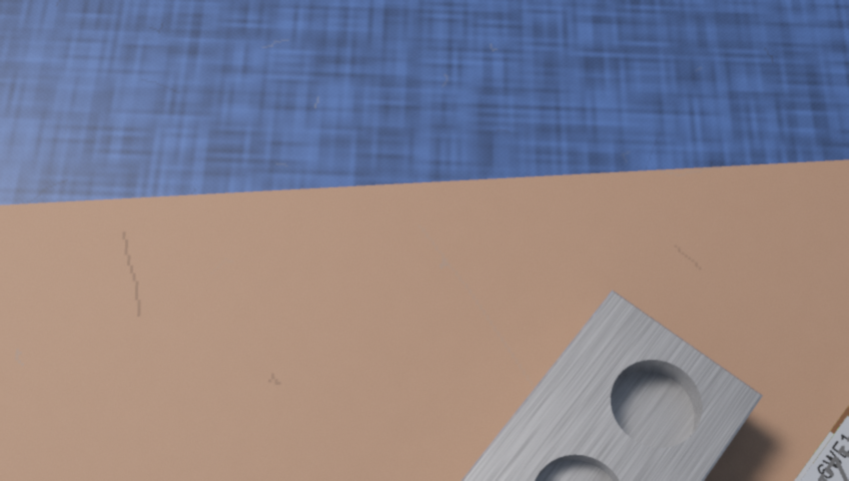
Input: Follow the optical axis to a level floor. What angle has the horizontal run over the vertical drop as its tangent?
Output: 26°.
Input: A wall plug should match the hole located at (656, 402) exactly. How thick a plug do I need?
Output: 2.0 cm.
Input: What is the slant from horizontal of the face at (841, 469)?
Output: 0°.
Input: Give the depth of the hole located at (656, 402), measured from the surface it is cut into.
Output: 0.7 cm.
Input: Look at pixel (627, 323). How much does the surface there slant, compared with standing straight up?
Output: 90°.
